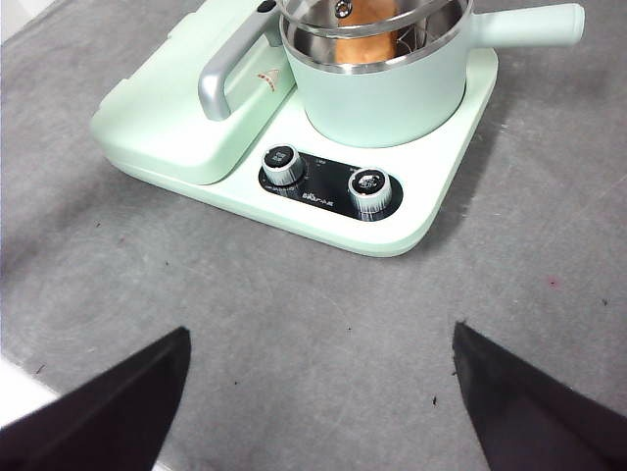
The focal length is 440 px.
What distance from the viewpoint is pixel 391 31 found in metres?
0.335

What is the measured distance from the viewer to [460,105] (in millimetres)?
395

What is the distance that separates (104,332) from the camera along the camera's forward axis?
1.337ft

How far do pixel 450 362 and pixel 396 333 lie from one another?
4.5 centimetres

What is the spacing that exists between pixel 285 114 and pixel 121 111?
162 millimetres

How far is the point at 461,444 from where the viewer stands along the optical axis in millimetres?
302

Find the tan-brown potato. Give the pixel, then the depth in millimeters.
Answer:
(363, 44), 347 millimeters

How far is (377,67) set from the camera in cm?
32.2

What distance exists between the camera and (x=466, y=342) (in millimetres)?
110

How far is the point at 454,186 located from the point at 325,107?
143mm

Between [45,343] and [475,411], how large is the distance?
1.409 feet

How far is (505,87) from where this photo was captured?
0.472 meters

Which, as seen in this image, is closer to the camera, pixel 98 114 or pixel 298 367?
pixel 298 367

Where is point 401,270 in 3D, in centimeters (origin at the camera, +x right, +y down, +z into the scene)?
(6.9, 3.1, 38.1)

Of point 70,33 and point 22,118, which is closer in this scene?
point 22,118

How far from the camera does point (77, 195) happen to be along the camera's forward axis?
1.691 feet

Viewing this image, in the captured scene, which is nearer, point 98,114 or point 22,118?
point 98,114

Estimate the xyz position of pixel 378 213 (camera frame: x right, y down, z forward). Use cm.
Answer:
(4.5, -1.6, 35.0)
